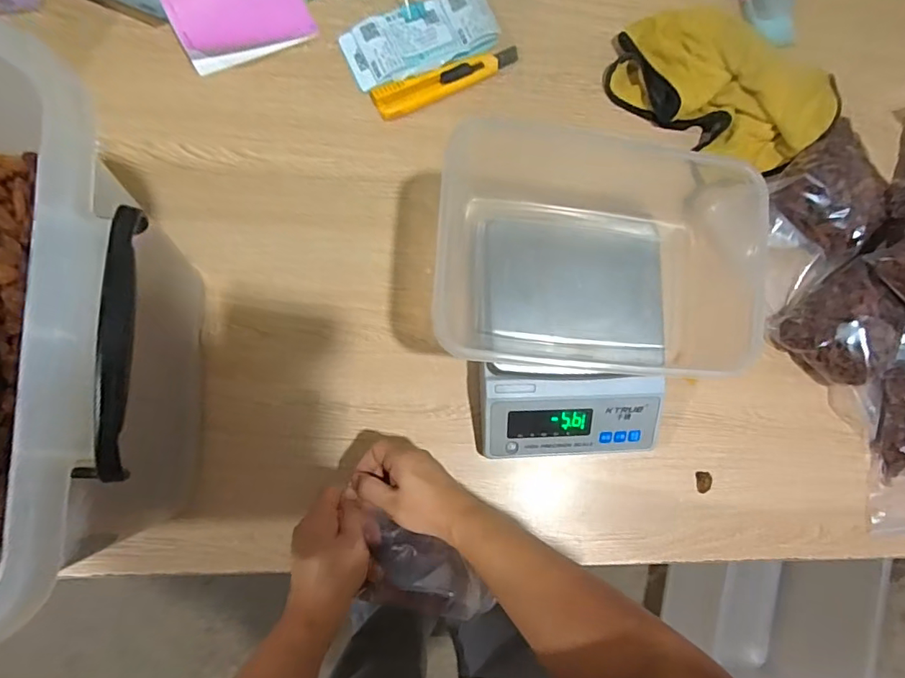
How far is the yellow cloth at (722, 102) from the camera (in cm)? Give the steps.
Edge pixels: (618, 32), (820, 139)
Real size ~ 25.6 cm
Size in pixels = sqrt((820 - 618)**2 + (139 - 32)**2) = 229 px
Focal length ~ 520 px
Distance from the camera = focal length * real size / size in pixels = 520 * 25.6 / 229 = 58.1 cm
